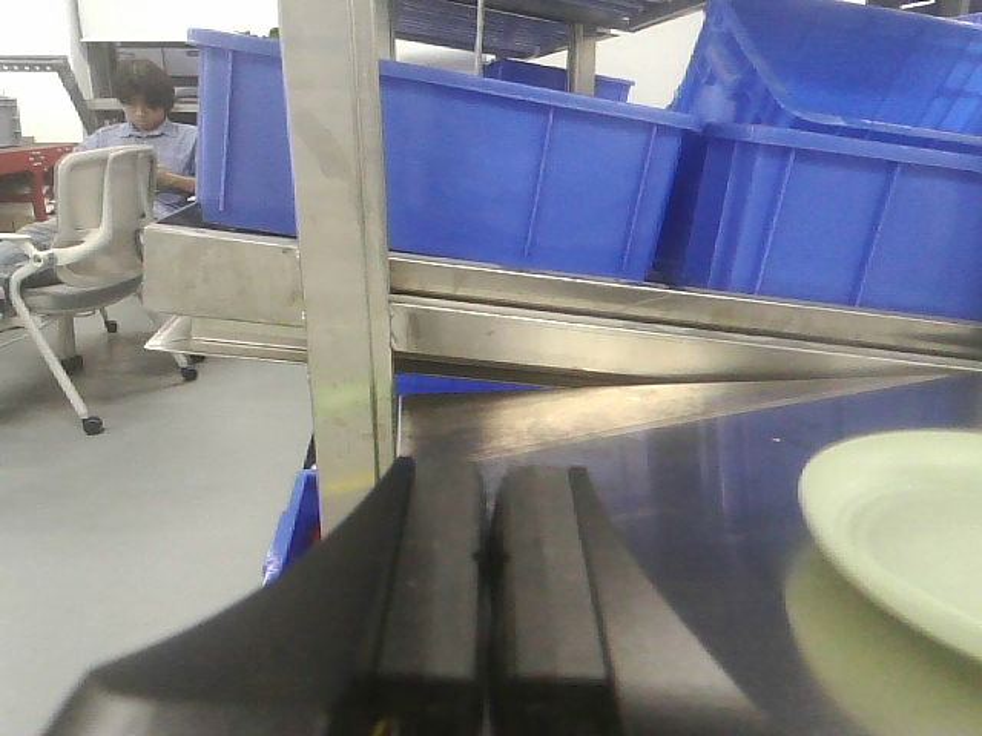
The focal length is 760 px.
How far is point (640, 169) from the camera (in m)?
0.720
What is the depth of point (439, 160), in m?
0.695
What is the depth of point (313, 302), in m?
0.554
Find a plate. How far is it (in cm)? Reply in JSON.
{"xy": [892, 499], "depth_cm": 41.3}
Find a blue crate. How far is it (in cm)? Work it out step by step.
Location: (806, 215)
Opposite edges: (818, 300), (838, 137)
Apparent size = √((838 - 818)² + (300 - 137)²) = 164 px
Physical size ≈ 14.5 cm
Depth = focal length · physical size / apparent size = 760 · 14.5 / 164 = 67.2 cm
